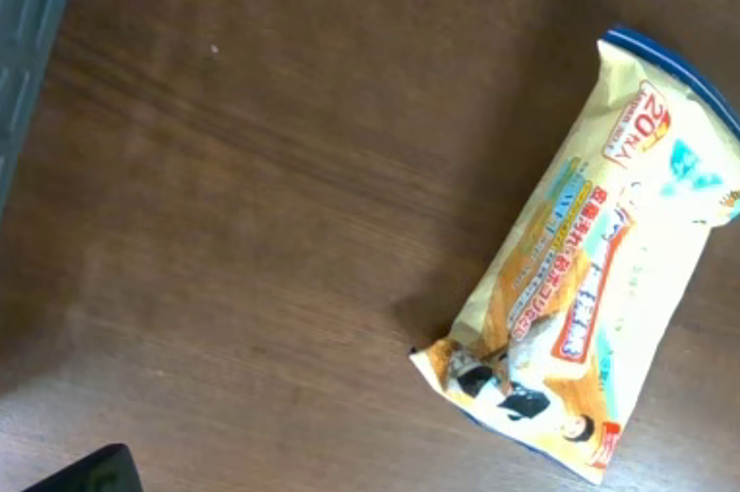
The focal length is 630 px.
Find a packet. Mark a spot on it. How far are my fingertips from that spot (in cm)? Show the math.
Where the fingertips would meet: pixel (446, 476), depth ≈ 9.5 cm
Packet: pixel (659, 169), depth ≈ 30.6 cm
Ahead = object depth − fingertip depth = 30.6 − 9.5 = 21.1 cm
Right of the fingertips ≈ 10.2 cm
Down from the fingertips ≈ -7.5 cm
Total distance = √(ahead² + right² + down²) = √(21.1² + 10.2² + (-7.5)²) = 24.6 cm
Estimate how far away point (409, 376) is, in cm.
34.5
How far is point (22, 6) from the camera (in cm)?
22.3
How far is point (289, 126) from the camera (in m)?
0.315
